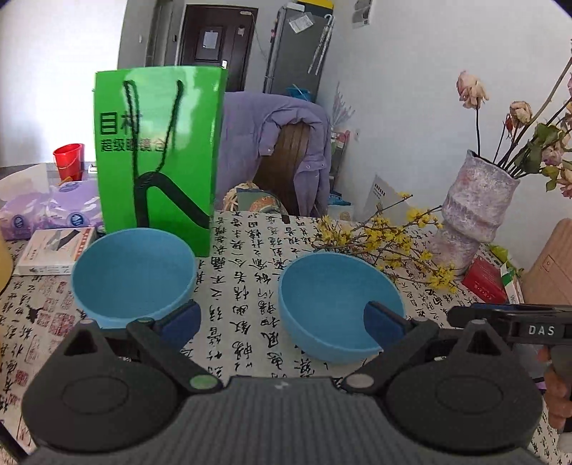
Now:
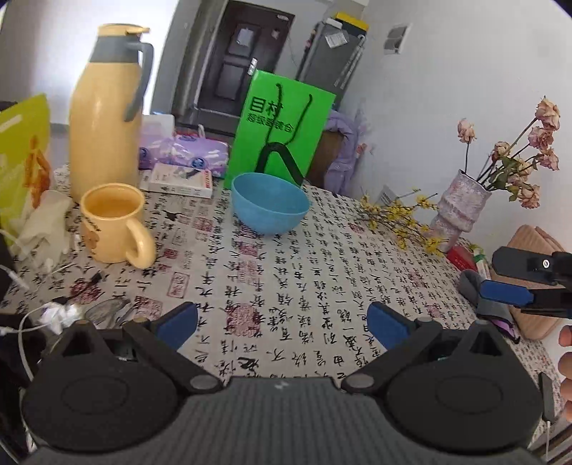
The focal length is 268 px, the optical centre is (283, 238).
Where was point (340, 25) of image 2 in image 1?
[302, 7]
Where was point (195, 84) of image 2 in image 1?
hidden
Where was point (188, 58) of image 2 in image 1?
hidden
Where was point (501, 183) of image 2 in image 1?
[532, 164]
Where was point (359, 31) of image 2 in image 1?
[324, 11]
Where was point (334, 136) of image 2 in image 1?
[299, 129]
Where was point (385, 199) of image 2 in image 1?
[378, 192]
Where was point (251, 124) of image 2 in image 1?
[109, 154]
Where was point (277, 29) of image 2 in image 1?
[242, 25]
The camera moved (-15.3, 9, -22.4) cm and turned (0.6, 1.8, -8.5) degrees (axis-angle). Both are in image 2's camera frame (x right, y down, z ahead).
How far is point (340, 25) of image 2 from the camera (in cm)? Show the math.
In image 1: (302, 7)
Lens distortion: too large to triangulate
Estimated depth ~ 219.9 cm
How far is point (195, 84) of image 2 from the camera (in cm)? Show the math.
In image 1: hidden, so can't triangulate
Estimated depth ~ 359.6 cm
